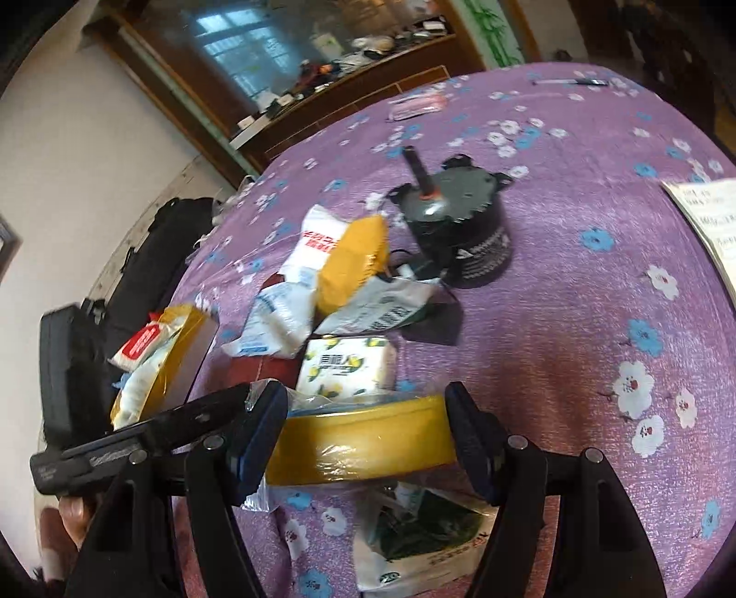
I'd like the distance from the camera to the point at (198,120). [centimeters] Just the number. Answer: 116.7
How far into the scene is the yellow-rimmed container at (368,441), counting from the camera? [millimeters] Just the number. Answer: 97
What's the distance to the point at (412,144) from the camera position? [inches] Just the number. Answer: 12.6
